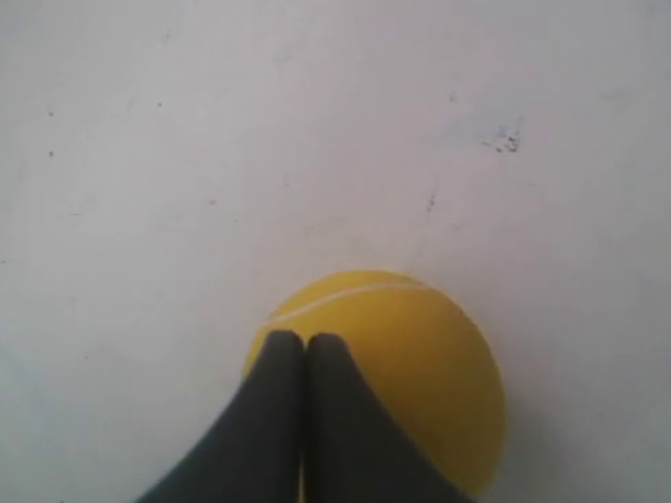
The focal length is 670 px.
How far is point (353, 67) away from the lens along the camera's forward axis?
0.19 m

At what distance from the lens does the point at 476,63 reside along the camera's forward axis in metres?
0.19

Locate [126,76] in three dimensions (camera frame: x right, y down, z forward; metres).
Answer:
(-0.064, -0.054, 0.204)

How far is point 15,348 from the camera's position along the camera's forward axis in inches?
8.12

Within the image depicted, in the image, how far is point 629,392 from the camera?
176 mm

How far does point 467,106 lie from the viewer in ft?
0.61

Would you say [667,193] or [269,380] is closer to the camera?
[269,380]

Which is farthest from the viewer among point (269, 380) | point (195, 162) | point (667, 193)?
point (195, 162)

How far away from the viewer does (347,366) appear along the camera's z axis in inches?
4.13

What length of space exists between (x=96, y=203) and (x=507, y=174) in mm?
121

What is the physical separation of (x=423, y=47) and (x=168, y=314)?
4.19 inches

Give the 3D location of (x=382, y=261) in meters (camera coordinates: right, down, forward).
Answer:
(0.013, 0.003, 0.188)

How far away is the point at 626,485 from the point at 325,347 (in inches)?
4.17

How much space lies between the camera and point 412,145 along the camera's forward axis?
188mm

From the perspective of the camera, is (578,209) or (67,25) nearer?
(578,209)

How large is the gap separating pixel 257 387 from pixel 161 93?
0.431 ft

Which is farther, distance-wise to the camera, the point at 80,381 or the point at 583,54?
the point at 80,381

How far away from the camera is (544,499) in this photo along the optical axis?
179 millimetres

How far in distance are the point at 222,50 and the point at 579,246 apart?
0.377 feet

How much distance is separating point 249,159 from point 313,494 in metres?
0.12

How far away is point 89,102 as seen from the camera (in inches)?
8.09

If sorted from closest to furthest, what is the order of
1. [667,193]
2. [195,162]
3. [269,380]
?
[269,380] < [667,193] < [195,162]

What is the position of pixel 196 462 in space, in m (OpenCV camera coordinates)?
(-0.016, 0.024, 0.078)
